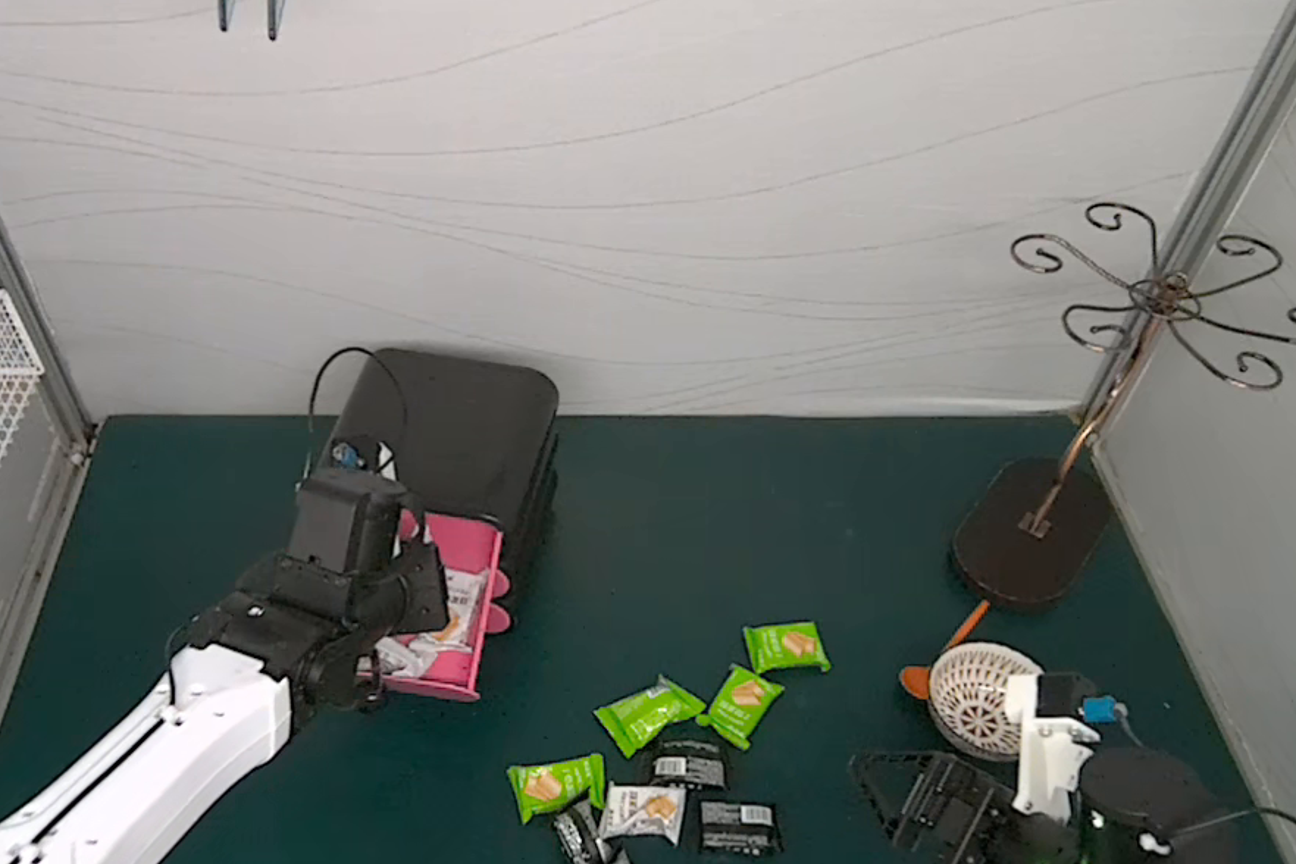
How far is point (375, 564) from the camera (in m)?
0.67
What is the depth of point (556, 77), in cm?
95.7
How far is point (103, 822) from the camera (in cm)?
48.1
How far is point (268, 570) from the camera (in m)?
0.66
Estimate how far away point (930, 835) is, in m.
0.66
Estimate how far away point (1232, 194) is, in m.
1.03
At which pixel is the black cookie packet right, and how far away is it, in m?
(741, 828), 0.914 m
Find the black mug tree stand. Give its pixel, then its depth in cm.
(1035, 534), 112.3 cm
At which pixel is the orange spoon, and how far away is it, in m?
(914, 681), 1.005 m
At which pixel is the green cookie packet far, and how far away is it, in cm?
(776, 647), 103.6 cm
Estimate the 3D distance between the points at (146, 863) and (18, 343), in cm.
46.7
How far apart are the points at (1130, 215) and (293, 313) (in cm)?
82.4
